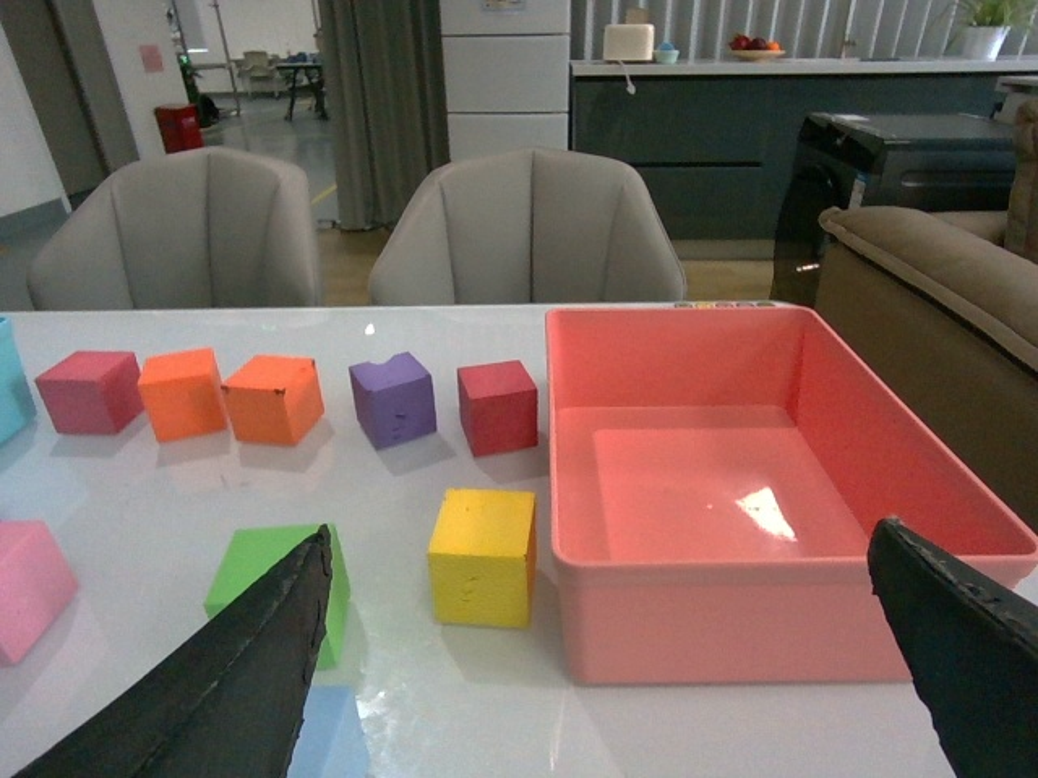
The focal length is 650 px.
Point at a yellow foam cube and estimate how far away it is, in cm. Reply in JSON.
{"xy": [484, 535], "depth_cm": 39.1}
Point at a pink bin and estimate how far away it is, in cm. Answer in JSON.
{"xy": [733, 454], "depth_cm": 56.5}
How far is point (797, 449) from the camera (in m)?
0.568
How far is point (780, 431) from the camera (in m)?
0.593
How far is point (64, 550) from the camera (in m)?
0.476
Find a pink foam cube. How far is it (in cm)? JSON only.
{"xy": [38, 582], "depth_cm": 40.0}
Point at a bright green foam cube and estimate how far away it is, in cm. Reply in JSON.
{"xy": [257, 550], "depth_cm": 38.1}
